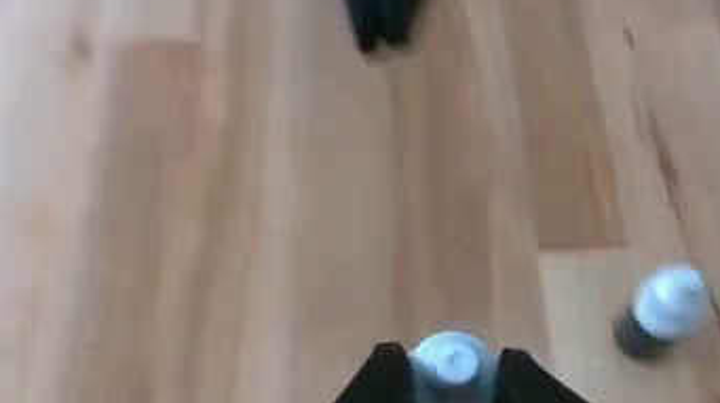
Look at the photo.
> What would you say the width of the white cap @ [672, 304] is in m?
0.020 m
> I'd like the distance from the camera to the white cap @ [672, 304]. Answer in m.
0.189 m
